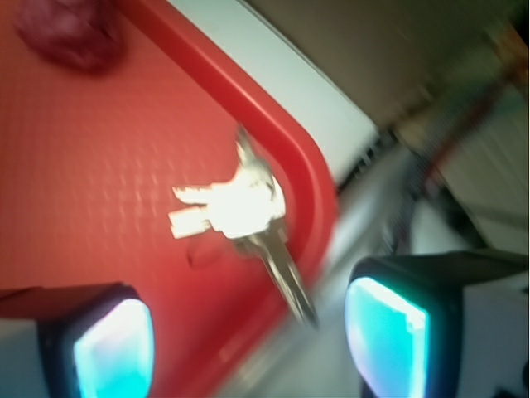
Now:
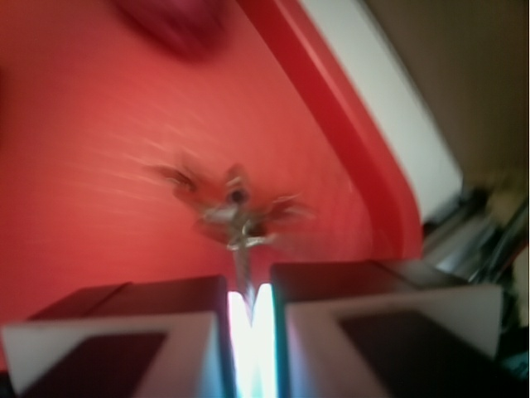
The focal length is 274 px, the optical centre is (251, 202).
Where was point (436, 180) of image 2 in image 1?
[347, 129]
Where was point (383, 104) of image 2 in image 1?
[278, 73]
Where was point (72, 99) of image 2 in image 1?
out of view
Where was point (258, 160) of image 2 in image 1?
[172, 145]
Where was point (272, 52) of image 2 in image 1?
[165, 52]
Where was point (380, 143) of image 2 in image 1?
[269, 102]
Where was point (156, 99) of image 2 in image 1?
[72, 113]
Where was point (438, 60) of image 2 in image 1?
[309, 20]
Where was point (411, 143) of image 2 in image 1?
[313, 101]
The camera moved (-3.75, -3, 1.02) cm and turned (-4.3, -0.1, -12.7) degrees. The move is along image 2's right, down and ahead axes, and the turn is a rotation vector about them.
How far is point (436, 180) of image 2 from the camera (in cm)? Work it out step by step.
Same point in image 1: (347, 129)
Lens distortion: too large to triangulate
Depth by eye ≈ 15.0 cm
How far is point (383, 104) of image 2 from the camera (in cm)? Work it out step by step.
Same point in image 1: (278, 73)
Lens distortion: small
With the camera's turn undone = (278, 73) rotated by (4.3, 0.1, 12.7) degrees = (311, 57)
Disparity in x = 311 - 383 = -72 px
Pixels from centre = 311 - 251 = 60 px
Depth = (focal length × move right - pixels from centre × move ahead) / disparity = (274 × (-3.75) - 60 × 1.02) / (-72) = (-1027.5 - 61.2) / (-72) = -1088.7 / (-72) = 15.1 cm
